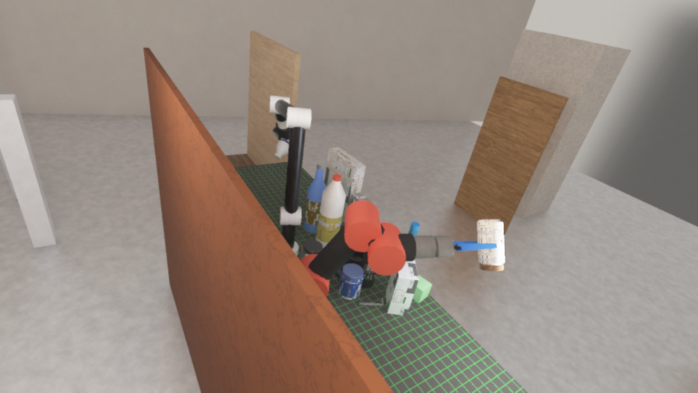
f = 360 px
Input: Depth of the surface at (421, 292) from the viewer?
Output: 123cm.
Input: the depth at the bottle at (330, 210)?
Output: 133cm.
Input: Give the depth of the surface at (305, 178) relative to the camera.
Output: 190cm.
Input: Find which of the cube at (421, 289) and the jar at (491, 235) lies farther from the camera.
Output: The cube.
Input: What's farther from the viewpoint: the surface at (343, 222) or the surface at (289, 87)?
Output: The surface at (289, 87).
